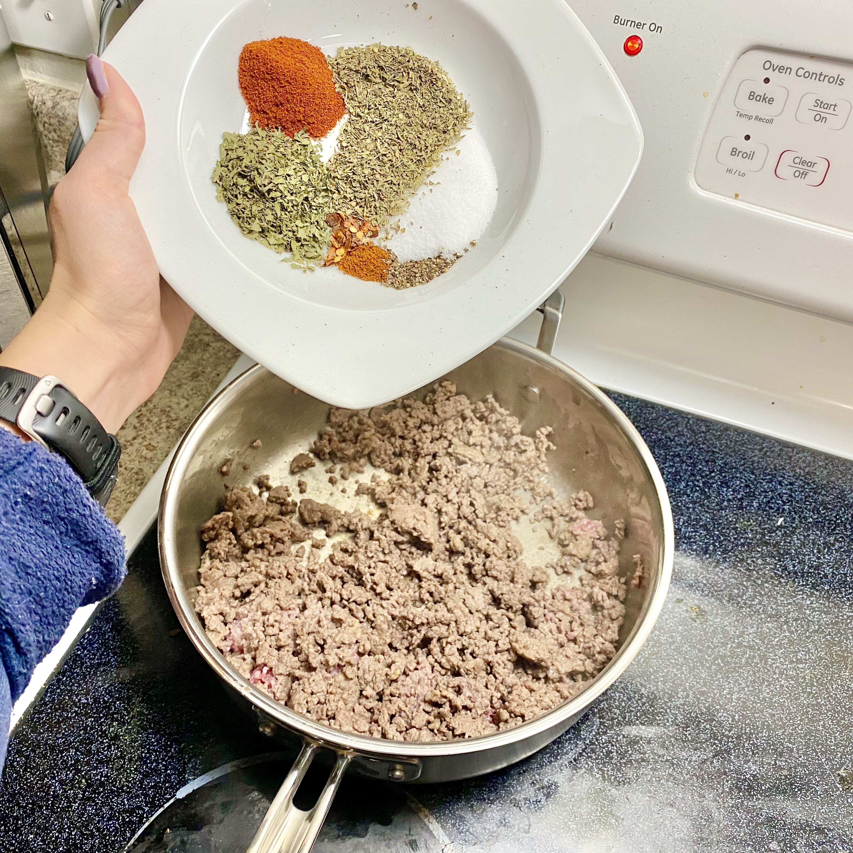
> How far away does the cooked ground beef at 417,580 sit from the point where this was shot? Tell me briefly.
The distance from the camera to the cooked ground beef at 417,580 is 543 mm.
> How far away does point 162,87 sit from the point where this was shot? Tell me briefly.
The distance from the camera to point 162,87 is 460 mm.
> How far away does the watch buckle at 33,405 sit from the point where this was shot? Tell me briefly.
The distance from the camera to the watch buckle at 33,405 is 438 mm.
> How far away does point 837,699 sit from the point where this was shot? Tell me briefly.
The distance from the camera to point 837,699 is 509 mm.
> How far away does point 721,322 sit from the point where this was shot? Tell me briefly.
The distance from the camera to point 721,322 is 575 mm.
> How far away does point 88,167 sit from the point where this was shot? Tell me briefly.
The distance from the camera to point 88,167 is 447 mm.
